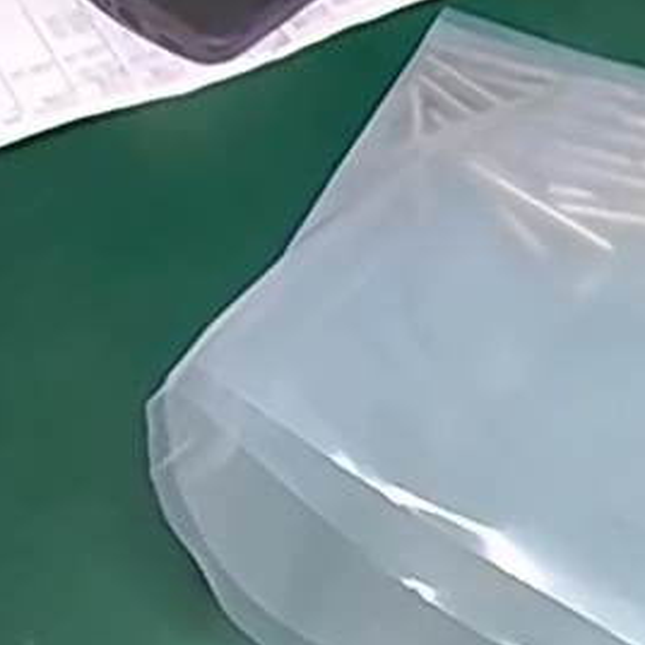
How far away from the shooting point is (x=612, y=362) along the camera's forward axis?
15.69 inches

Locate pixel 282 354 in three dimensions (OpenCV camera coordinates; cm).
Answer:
(-1.0, 0.8, 35.4)

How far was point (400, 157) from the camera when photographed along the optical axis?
18.50 inches

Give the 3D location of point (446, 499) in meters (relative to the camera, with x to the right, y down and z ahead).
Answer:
(0.029, 0.041, 0.333)

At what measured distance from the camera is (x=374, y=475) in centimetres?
33.0

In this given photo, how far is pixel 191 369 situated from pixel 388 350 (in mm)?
57

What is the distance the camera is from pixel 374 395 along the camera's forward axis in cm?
35.3

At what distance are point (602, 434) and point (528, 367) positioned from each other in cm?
2.8

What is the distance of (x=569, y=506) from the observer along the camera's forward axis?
0.34m

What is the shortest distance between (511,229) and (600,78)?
8.4 cm

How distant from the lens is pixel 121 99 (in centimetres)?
52.0

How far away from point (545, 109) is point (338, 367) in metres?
0.17

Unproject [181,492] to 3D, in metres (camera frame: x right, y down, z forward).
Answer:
(-0.035, 0.042, 0.360)

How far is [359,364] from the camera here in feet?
1.18

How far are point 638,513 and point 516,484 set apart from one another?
32 mm

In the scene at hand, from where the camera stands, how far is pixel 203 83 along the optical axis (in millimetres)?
529

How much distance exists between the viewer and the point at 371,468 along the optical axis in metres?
0.33

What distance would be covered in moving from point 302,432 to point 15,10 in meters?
0.29
